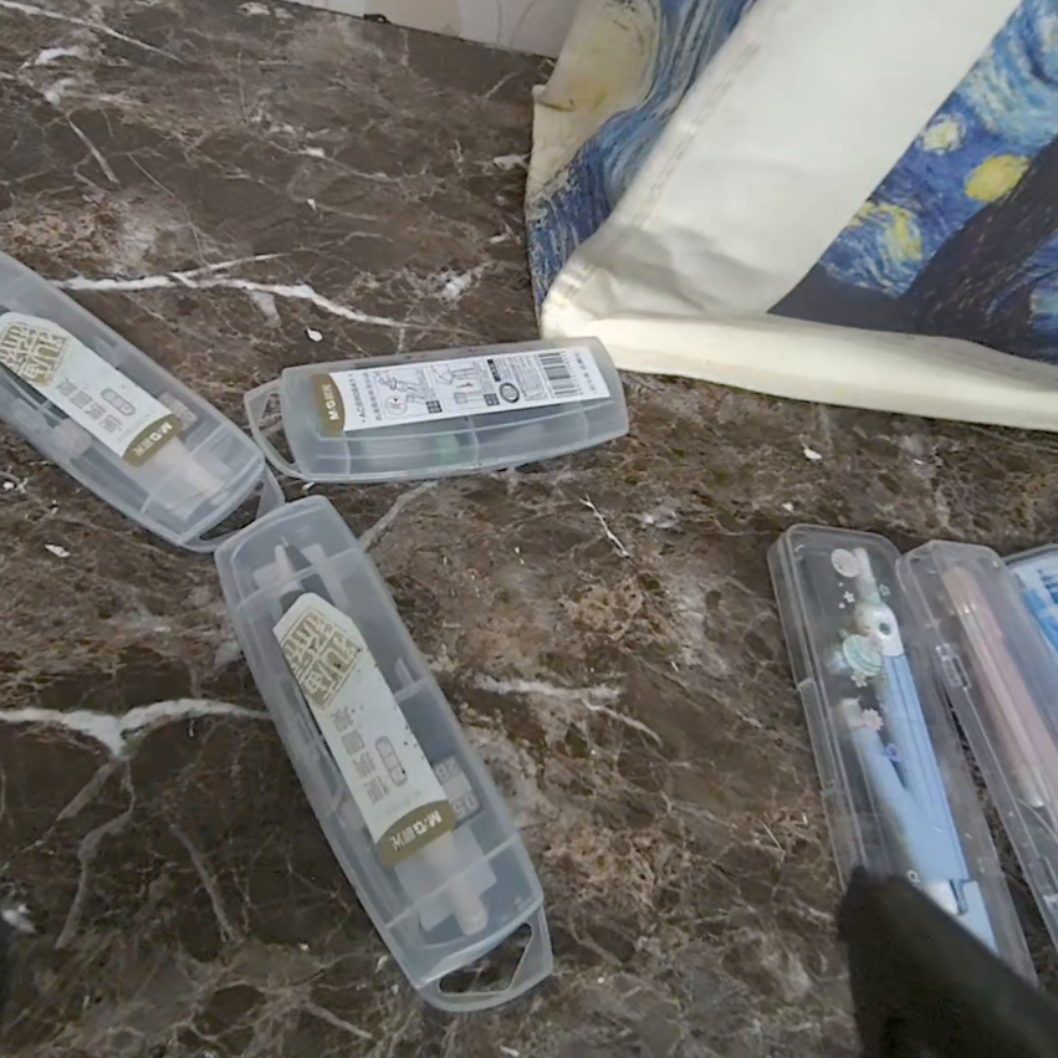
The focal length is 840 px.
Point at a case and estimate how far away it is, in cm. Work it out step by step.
Location: (424, 839)
Endpoints: (310, 799), (457, 720)
Size in the image = sqrt((457 - 310)**2 + (799 - 720)**2) = 167 px
True size ~ 4.5 cm
Distance = focal length * true size / size in the image = 840 * 4.5 / 167 = 22.6 cm
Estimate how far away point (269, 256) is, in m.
0.344
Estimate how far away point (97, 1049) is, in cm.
19.5
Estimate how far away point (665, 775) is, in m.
0.257
